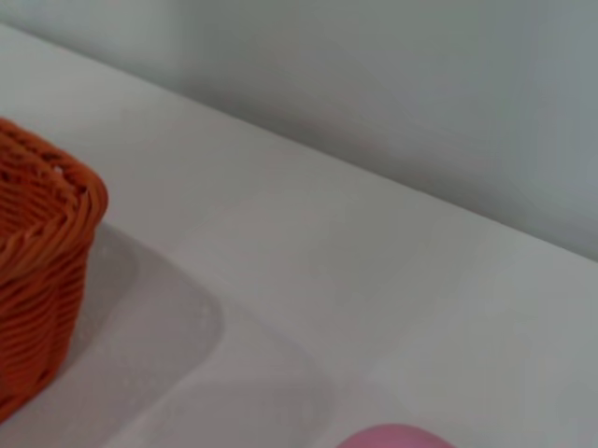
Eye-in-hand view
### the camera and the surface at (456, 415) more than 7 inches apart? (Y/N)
Y

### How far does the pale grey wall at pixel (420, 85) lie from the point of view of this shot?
I'd estimate 13.8 inches.

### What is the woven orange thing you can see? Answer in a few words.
A wicker-style basket

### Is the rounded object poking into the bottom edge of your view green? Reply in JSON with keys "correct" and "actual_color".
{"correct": false, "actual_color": "pink"}

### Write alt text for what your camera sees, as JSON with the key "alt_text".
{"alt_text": "A mostly empty white surface against a pale wall, with two colourful objects partly in view and soft shadows."}

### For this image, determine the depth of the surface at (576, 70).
Depth: 11.5 inches.

